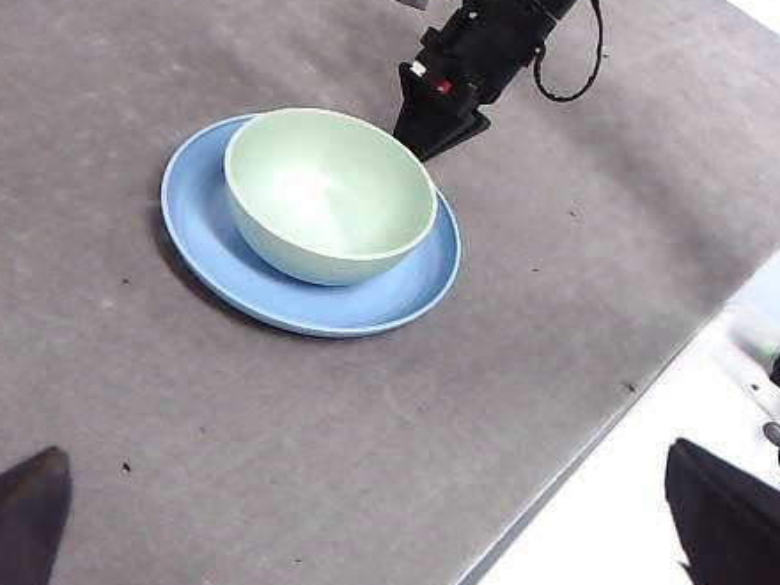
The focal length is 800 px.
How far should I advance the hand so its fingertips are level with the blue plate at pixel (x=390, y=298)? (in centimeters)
37.5 cm

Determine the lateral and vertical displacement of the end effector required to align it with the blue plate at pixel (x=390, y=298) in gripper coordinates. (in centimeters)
1.1 cm right and 12.7 cm down

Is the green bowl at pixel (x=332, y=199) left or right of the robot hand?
left

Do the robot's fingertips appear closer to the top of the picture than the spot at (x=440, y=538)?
yes

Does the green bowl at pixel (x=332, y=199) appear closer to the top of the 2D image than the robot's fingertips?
yes

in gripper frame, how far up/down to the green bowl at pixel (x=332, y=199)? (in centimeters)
7.7 cm down

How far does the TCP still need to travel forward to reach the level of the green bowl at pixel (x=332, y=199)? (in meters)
0.435 m

